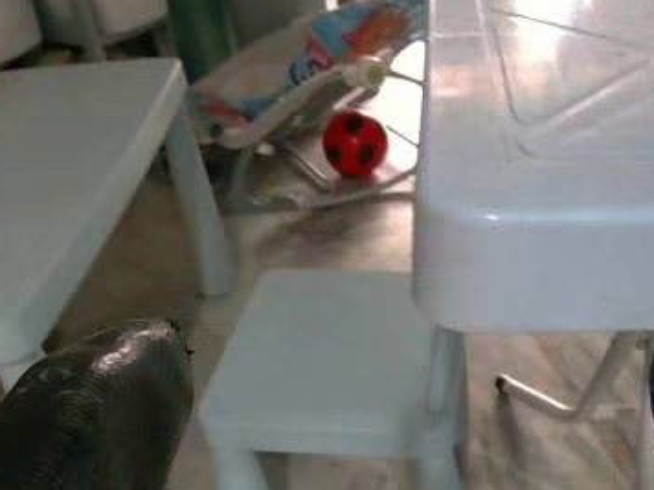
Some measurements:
please estimate depth for point 528,213
Tell me briefly.
Close to 20.8 centimeters.
Estimate how far from the lens point 478,454 is. Answer in a sentence.
That's 105.7 centimeters.
I need the depth offset of point 72,189 relative to point 467,32, please. Answer in a sentence.
I'd say 55.8 centimeters.
What is the distance between the camera and point 425,233? Answer in a sentence.
It's roughly 22.3 centimeters from the lens.
How far off is point 129,144 from whoever took this picture? Answer in a sentence.
That's 100.9 centimeters.
camera to point 577,57 distance pls
Tell me briefly.
31.4 centimeters.
In three-dimensional space, how far apart are point 129,144 and point 478,454? Tell me briefly.
About 65.2 centimeters.
